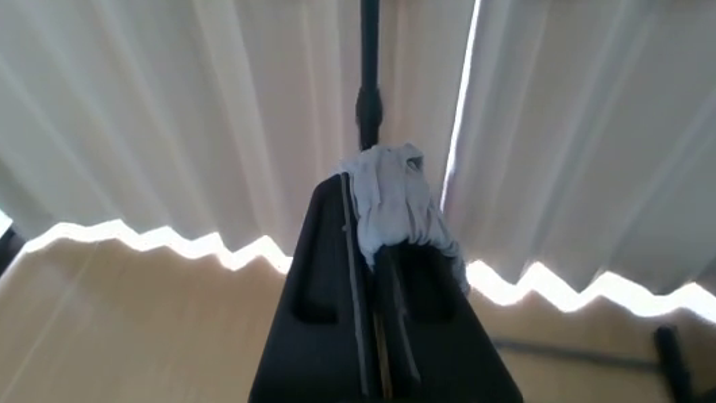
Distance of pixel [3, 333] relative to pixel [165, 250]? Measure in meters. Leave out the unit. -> 0.525
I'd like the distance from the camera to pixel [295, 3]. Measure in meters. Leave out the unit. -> 0.776
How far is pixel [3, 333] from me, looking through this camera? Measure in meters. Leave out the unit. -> 1.250
